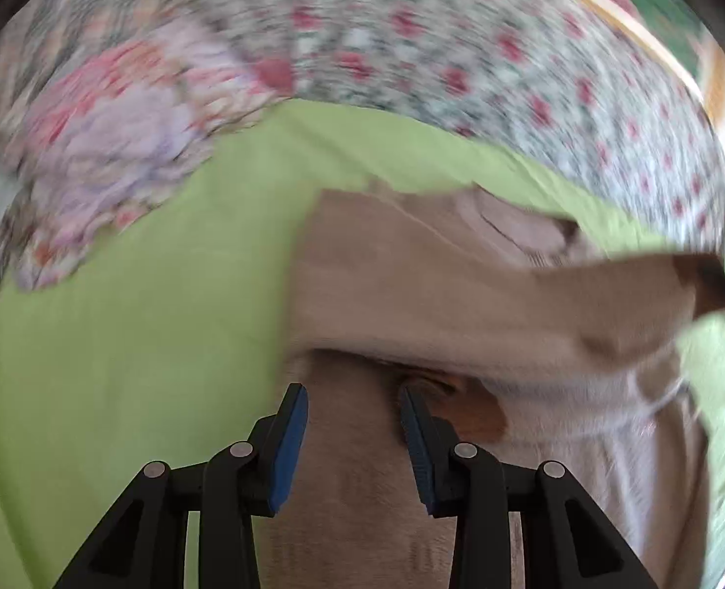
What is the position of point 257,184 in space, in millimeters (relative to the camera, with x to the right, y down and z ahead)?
(-108, -116, 286)

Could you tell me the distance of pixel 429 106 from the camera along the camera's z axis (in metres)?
0.386

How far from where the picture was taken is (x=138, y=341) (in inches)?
6.48

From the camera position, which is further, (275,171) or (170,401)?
(275,171)

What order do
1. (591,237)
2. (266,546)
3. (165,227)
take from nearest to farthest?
(266,546) → (165,227) → (591,237)

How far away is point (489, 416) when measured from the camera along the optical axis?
0.483ft

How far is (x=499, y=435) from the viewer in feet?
0.483

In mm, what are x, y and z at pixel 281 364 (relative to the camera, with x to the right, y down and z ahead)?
(-50, 43, 179)

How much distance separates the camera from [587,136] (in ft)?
1.173

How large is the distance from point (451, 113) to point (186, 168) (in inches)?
15.08

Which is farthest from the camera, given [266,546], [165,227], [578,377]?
[165,227]

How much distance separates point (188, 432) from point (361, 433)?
0.098m

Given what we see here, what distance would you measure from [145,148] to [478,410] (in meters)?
0.391

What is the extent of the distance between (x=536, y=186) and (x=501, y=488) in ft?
1.459

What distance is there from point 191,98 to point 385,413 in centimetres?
40.4

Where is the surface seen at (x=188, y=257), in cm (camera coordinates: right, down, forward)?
(-14.3, -3.2, 21.9)

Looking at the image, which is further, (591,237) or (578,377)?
(591,237)

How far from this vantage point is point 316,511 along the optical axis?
11.1 centimetres

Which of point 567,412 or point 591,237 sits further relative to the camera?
point 591,237

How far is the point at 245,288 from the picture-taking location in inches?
8.30

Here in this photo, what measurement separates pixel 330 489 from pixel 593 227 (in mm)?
497

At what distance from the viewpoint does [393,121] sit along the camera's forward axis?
38.6cm

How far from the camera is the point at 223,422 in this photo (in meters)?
0.147
